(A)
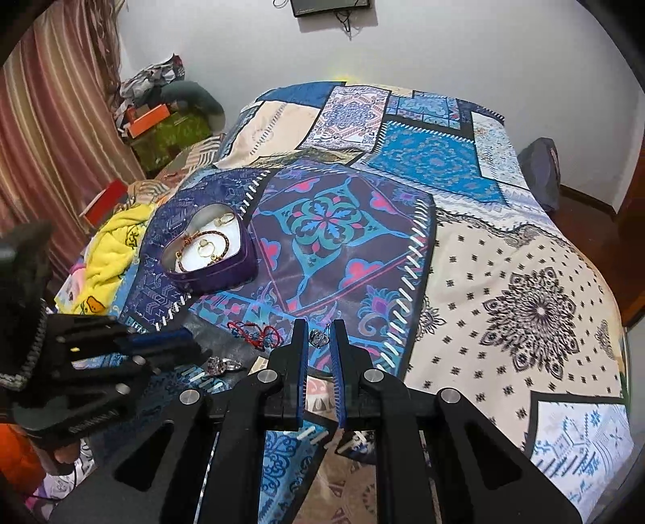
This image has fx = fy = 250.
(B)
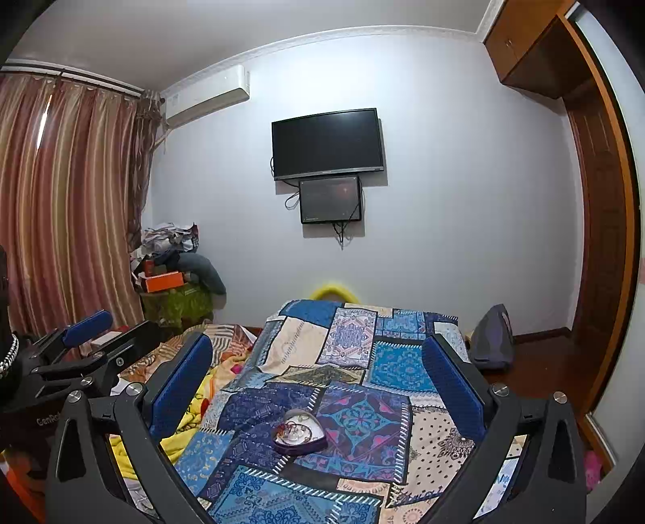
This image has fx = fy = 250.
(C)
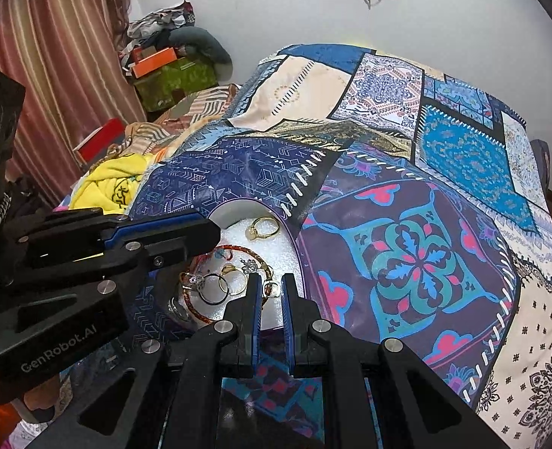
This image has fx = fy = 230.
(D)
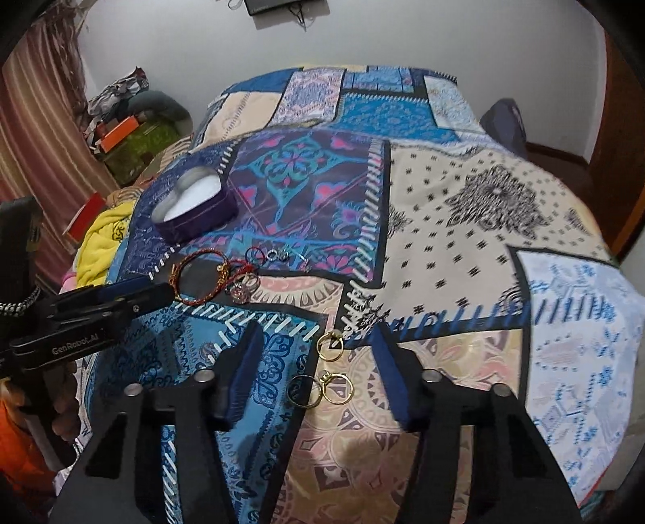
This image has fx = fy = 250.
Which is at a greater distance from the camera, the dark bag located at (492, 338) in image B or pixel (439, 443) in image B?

The dark bag located at (492, 338) in image B.

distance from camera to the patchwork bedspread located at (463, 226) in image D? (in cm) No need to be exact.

16 centimeters.

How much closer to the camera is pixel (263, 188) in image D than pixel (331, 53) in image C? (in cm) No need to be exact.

22 centimeters.

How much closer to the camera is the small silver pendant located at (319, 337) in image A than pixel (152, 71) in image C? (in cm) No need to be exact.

88 centimeters.

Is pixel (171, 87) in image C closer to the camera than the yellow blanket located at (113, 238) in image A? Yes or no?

No.

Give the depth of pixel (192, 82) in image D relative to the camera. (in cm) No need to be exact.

117 centimeters.

